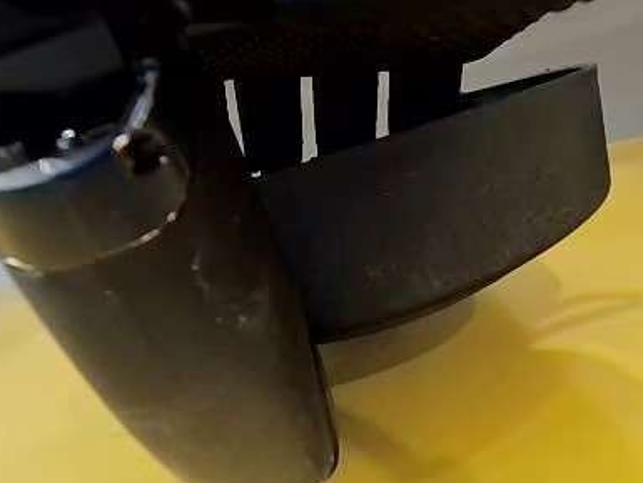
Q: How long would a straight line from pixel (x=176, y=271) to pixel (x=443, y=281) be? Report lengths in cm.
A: 4.4
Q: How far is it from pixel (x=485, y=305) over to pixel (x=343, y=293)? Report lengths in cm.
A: 9.3
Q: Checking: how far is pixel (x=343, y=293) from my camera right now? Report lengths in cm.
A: 8.0
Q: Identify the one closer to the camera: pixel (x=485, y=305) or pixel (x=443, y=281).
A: pixel (x=443, y=281)
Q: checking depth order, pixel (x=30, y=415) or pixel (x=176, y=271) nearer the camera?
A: pixel (x=176, y=271)
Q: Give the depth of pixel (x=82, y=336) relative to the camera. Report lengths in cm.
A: 6.3
